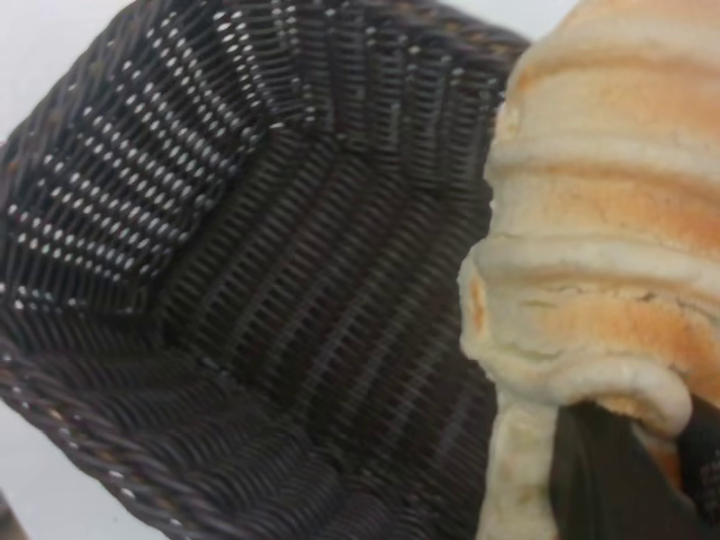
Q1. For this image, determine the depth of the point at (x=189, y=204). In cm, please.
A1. 32.3

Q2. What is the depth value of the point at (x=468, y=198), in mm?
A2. 309

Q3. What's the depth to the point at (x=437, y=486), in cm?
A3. 27.5

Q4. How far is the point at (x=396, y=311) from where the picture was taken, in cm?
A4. 30.2

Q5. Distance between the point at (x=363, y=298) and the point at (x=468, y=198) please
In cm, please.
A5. 6.6

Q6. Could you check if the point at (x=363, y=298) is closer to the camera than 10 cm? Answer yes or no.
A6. no

